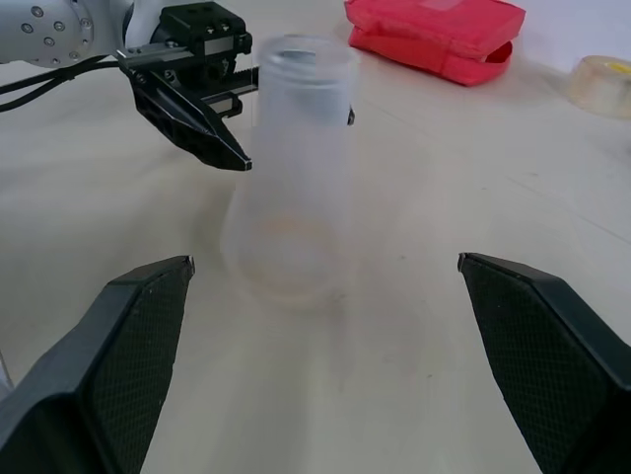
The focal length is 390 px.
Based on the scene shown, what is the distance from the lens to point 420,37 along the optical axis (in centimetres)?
52.7

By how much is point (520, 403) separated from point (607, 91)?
2.033ft

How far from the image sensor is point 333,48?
18.9cm

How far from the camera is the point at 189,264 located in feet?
0.313

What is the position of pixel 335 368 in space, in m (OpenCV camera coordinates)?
(0.015, 0.071, 0.207)

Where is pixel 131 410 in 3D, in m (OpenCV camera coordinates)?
(-0.030, 0.030, 0.065)

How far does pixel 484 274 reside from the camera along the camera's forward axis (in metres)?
0.090

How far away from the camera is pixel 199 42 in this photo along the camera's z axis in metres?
0.214

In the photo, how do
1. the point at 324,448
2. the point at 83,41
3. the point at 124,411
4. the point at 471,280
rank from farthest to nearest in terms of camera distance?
the point at 83,41 > the point at 324,448 > the point at 471,280 > the point at 124,411

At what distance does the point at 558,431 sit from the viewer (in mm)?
64

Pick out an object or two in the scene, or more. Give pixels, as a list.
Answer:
- upright bottle [290, 179]

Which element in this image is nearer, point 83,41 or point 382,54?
point 83,41

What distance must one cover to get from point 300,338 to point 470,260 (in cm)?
13.9

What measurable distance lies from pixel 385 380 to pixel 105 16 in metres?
0.284

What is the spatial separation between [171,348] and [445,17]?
0.618 m

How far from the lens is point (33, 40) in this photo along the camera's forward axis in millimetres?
240

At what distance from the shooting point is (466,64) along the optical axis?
0.519 m

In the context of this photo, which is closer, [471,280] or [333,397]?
[471,280]
